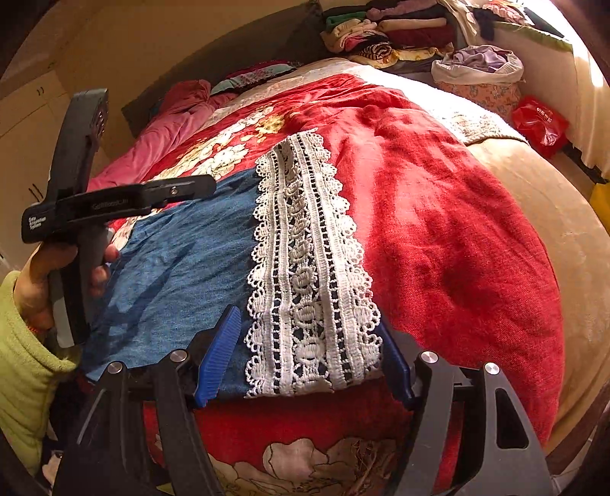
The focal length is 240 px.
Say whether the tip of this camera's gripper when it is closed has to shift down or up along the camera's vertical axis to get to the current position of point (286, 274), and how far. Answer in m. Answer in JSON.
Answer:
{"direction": "up", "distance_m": 0.023}

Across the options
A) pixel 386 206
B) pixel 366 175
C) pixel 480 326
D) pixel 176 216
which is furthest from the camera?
pixel 176 216

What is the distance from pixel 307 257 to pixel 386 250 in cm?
4.7

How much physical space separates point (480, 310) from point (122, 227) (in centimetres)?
54.5

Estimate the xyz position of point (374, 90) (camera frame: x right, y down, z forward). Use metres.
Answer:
(0.094, -0.209, 0.243)

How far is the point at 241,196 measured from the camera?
208 mm

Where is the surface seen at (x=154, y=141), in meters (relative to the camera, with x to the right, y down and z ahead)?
(-0.627, -0.462, 0.764)

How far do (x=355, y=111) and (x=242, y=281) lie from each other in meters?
0.240

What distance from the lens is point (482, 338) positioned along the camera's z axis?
0.248ft

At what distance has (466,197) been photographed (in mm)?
131

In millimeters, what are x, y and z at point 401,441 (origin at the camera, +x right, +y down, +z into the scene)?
(45, 86, 72)

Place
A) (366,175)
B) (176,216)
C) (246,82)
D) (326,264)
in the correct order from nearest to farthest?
(326,264)
(366,175)
(176,216)
(246,82)

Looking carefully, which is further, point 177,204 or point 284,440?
point 177,204

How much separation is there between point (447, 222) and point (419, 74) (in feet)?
5.068

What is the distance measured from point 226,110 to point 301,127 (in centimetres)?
93.2

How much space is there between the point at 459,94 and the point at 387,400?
56.67 inches

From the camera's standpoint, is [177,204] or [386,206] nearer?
[386,206]

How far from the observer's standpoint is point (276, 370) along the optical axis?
99 mm

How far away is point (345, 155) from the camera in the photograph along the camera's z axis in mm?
195

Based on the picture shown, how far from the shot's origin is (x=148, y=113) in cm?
166.6

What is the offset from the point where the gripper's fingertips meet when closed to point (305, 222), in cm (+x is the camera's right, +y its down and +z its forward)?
(0.1, -5.4, 1.4)

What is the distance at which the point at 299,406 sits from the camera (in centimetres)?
10.0

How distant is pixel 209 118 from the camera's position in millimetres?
907

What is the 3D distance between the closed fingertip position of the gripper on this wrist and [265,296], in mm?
25

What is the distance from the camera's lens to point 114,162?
0.645 metres

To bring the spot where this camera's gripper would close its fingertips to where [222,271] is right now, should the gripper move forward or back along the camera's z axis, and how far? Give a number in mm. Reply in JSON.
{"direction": "forward", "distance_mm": 34}
